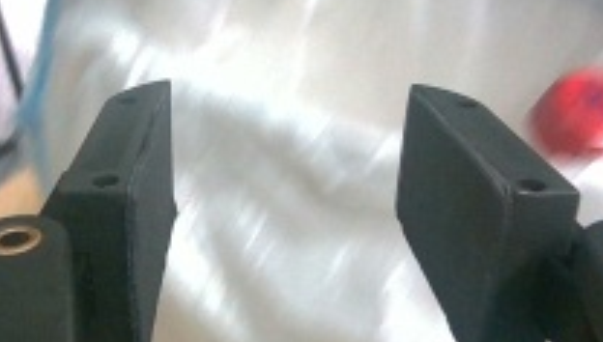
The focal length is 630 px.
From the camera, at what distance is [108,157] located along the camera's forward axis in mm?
81

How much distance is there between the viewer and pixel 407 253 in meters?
0.16

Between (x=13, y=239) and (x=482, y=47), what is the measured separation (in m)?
0.27

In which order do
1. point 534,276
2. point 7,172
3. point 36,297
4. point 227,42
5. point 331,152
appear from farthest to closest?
point 7,172
point 227,42
point 331,152
point 534,276
point 36,297

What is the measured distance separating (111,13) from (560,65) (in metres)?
0.20

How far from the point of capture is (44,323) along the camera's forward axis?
5.8 centimetres

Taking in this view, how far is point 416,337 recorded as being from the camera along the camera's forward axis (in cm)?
15.8

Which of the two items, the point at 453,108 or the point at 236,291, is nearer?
the point at 453,108

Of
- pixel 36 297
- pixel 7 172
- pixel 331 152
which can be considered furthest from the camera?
pixel 7 172

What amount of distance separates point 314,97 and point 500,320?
0.781ft

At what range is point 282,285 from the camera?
0.539 ft

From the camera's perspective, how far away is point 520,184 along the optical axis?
80mm

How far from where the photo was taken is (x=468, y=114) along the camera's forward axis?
3.85 inches

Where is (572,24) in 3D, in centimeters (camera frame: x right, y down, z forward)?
(11.6, -6.4, 28.1)

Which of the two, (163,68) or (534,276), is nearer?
(534,276)

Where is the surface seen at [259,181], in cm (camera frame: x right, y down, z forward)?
(-1.2, 0.2, 17.0)

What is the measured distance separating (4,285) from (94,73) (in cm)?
12.7

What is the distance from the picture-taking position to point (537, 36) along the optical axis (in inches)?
11.47

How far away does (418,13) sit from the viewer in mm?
305

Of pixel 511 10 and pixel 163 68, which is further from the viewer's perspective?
pixel 511 10

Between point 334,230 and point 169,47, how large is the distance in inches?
4.10

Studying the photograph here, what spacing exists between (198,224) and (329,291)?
0.04 m

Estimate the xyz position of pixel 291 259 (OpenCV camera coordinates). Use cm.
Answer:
(-0.3, 2.2, 16.6)
